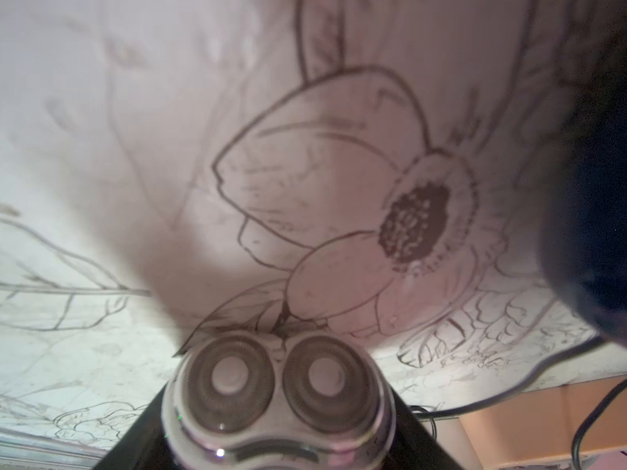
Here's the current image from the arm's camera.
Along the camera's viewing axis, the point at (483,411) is 7.5in out.
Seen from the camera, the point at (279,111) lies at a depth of 1.5in.
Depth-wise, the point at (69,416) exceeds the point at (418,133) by 2.5in.
